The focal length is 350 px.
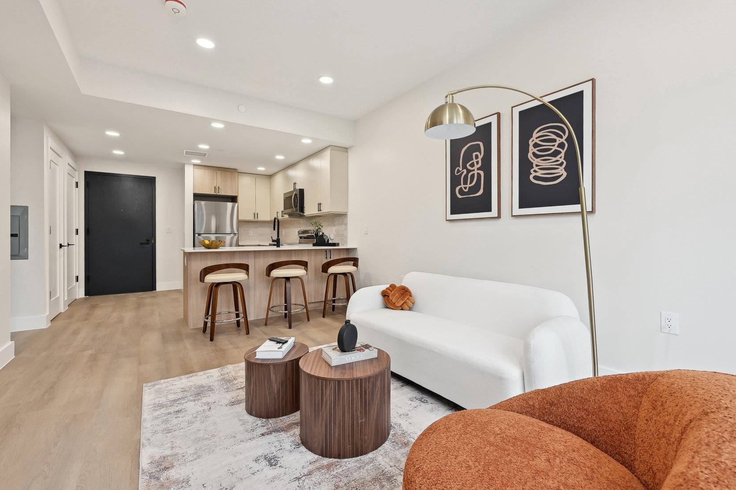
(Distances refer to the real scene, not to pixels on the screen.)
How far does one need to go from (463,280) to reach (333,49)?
2333 mm

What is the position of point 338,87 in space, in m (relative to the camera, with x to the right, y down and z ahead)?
(-0.32, -1.75, 3.87)

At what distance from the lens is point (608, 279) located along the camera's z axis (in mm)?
2213

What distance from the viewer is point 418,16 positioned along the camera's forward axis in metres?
2.64

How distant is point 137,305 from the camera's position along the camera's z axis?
536cm

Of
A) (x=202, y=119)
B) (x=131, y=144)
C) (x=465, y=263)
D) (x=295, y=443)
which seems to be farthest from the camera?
(x=131, y=144)

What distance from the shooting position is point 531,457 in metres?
0.82

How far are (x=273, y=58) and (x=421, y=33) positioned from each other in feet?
4.53

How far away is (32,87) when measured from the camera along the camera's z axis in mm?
3251

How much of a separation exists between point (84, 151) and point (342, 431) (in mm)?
6445

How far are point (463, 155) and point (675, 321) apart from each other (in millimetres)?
1994

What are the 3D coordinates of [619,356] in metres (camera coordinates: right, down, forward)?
(1.63, 0.72, 2.18)

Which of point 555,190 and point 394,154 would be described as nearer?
point 555,190

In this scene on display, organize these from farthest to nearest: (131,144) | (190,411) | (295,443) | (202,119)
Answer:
(131,144)
(202,119)
(190,411)
(295,443)

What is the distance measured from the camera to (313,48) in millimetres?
3090

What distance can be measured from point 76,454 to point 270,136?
3791 millimetres

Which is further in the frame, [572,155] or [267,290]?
[267,290]

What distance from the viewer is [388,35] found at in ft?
9.47

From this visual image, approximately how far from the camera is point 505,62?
9.38ft

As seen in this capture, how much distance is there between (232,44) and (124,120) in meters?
1.97

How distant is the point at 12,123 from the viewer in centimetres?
398

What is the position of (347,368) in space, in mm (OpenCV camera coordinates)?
(-102, 623, 1741)

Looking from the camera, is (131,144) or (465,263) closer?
(465,263)
